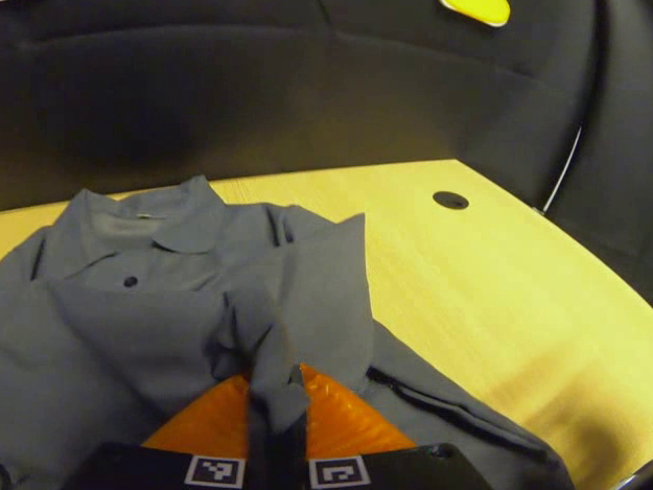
From the camera, how far is the spot at pixel (287, 89)?
a) 78.1 centimeters b) 35.6 centimeters c) 171.4 centimeters
b) 35.6 centimeters
Could you estimate how much farther the spot at pixel (497, 339) is from the camera than the spot at pixel (337, 464)?
a) 2.3 centimeters b) 19.1 centimeters c) 4.6 centimeters d) 9.4 centimeters
b) 19.1 centimeters
Camera distance of the wooden table located at (511, 299)?
a) 9.0 centimeters b) 30.2 centimeters c) 13.5 centimeters d) 20.2 centimeters
b) 30.2 centimeters
Work out how far the spot at pixel (374, 59) is from the camera's viewpoint.
a) 36.0 centimeters b) 67.5 centimeters
a) 36.0 centimeters
Could you estimate how far the spot at pixel (327, 18) is from the camera?
a) 15.0 centimeters b) 7.6 centimeters c) 3.9 centimeters d) 29.3 centimeters
d) 29.3 centimeters
depth check: the spot at pixel (349, 357) beyond the spot at pixel (489, 277)?
a) No b) Yes
a) No
